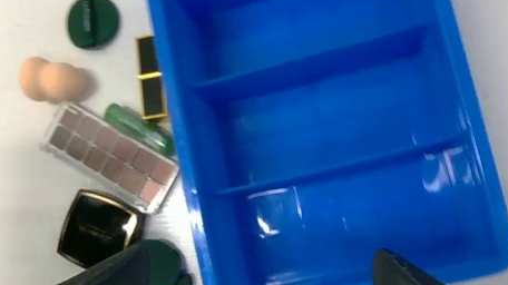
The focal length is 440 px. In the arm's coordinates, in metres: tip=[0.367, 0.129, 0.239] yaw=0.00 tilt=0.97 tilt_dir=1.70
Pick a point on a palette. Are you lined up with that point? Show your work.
Palette: pixel (140, 176)
Where the gripper would land, going straight down: (320, 247)
Offset right in the picture ≈ -0.159 m
Offset up in the picture ≈ 0.062 m
Picture right, in the arm's axes = (cos(yaw), sin(yaw)) = (cos(0.00), sin(0.00)) = (1.000, 0.000)
Picture up, in the arm's axes = (-sin(yaw), cos(yaw)) = (0.000, 1.000)
Move = offset right × picture right + offset up × picture up = -0.159 × (1.000, 0.000) + 0.062 × (0.000, 1.000) = (-0.159, 0.062) m
Target = tip + move = (0.367, 0.129) + (-0.159, 0.062) = (0.208, 0.191) m
Distance to move = √((-0.159)² + 0.062²) = 0.171 m
Lined up (within 0.02 m)? 0.171 ≥ 0.02, so no
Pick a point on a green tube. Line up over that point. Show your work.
Green tube: pixel (148, 133)
Where the gripper would land, going straight down: (320, 247)
Offset right in the picture ≈ -0.146 m
Offset up in the picture ≈ 0.097 m
Picture right, in the arm's axes = (cos(yaw), sin(yaw)) = (cos(0.00), sin(0.00)) = (1.000, 0.000)
Picture up, in the arm's axes = (-sin(yaw), cos(yaw)) = (0.000, 1.000)
Move = offset right × picture right + offset up × picture up = -0.146 × (1.000, 0.000) + 0.097 × (0.000, 1.000) = (-0.146, 0.097) m
Target = tip + move = (0.367, 0.129) + (-0.146, 0.097) = (0.221, 0.226) m
Distance to move = √((-0.146)² + 0.097²) = 0.175 m
Lined up before the move (within 0.02 m)? 0.175 ≥ 0.02, so no
